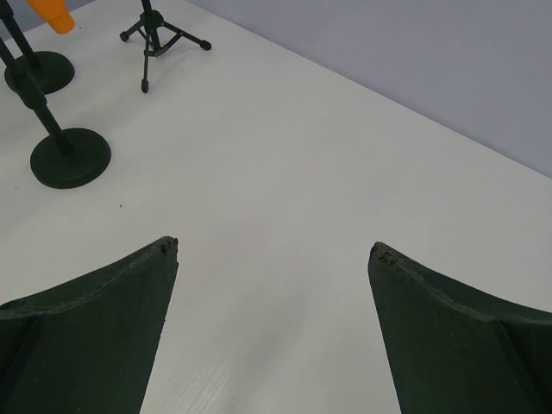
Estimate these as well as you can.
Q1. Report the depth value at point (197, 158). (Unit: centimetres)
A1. Around 52.8 centimetres.

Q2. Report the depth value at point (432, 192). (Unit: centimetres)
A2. Around 52.1 centimetres.

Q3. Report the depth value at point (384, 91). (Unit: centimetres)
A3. Around 63.6 centimetres.

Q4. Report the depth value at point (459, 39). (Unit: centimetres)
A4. Around 50.2 centimetres.

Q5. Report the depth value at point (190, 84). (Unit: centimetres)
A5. Around 61.9 centimetres.

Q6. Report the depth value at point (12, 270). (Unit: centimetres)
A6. Around 41.4 centimetres.

